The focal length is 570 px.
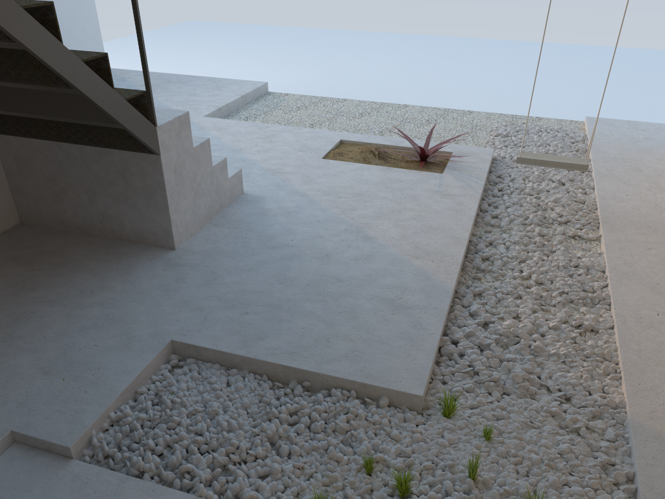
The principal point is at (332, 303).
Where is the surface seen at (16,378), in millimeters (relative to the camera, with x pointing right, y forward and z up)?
(-1350, 2450, -319)

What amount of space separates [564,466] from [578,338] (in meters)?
0.89

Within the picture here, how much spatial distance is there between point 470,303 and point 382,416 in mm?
1049

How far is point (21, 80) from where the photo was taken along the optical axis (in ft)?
8.22

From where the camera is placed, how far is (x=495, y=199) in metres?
4.28

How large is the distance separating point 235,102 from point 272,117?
54 centimetres

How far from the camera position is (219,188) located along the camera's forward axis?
380 centimetres

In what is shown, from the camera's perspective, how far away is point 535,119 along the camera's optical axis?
6.22 m

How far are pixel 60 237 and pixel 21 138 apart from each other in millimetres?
607

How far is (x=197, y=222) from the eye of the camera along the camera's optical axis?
361 cm

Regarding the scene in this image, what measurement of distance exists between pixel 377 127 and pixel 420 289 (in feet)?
11.0

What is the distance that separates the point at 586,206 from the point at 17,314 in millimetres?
3812

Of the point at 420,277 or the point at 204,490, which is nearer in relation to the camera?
the point at 204,490

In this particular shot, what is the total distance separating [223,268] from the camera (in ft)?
10.7

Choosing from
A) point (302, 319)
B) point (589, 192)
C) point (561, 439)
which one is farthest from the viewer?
point (589, 192)

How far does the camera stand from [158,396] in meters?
2.50

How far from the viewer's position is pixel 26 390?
7.84 feet

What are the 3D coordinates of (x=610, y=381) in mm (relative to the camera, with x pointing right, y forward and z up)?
(1258, 2591, -352)

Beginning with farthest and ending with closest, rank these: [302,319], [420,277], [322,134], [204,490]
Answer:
[322,134] > [420,277] > [302,319] > [204,490]

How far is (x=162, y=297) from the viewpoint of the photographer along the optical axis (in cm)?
299

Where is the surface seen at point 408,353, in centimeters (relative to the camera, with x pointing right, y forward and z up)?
(35, 263, -23)

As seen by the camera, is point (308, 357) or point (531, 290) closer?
point (308, 357)

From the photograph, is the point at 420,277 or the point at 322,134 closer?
the point at 420,277
